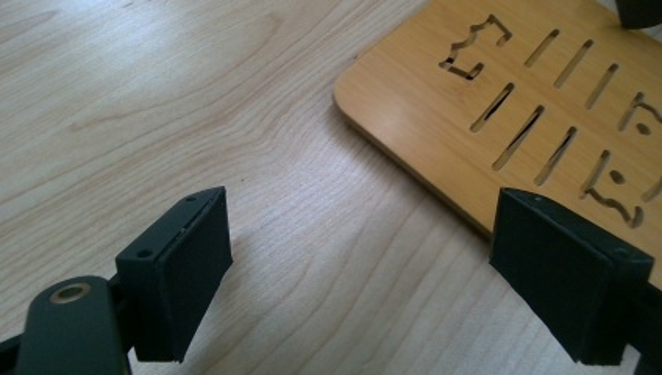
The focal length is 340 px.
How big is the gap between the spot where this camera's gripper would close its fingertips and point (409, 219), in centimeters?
2.3

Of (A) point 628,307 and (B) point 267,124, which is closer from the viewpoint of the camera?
(A) point 628,307

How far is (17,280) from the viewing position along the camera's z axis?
0.340ft

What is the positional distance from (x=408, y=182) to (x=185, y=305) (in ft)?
0.295

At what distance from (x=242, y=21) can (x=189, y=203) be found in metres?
0.108

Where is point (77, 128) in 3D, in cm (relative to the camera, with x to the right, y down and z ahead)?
(-9.4, -2.2, 12.5)

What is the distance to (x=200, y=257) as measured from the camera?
7.6cm

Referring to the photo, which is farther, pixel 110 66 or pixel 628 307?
pixel 110 66

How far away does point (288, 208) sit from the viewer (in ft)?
0.401

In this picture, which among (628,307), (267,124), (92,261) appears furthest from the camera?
(267,124)

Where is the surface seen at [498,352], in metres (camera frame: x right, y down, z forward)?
(0.055, 0.054, 0.111)

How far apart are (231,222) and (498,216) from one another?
8.4cm

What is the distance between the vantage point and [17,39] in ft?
0.449

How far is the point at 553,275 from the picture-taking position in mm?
73

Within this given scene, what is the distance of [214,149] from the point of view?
0.128m

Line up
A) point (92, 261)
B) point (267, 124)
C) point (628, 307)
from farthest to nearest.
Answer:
point (267, 124), point (92, 261), point (628, 307)

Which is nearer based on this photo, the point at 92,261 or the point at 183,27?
the point at 92,261

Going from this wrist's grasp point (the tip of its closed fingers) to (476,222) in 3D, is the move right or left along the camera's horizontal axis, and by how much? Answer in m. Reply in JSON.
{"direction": "right", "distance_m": 0.042}

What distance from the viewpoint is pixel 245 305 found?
0.108m

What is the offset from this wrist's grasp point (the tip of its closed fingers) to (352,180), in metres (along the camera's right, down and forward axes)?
(-0.002, -0.010, 0.016)

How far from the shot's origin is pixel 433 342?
0.110m

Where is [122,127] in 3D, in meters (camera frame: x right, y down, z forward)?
(-0.079, -0.023, 0.127)

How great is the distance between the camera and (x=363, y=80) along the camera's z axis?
0.137 metres

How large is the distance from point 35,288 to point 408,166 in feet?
0.418

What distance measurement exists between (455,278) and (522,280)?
0.038 m

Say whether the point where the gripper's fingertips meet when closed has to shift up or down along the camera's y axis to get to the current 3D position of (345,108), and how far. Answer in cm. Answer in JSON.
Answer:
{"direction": "up", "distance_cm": 3.8}

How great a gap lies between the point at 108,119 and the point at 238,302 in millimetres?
85
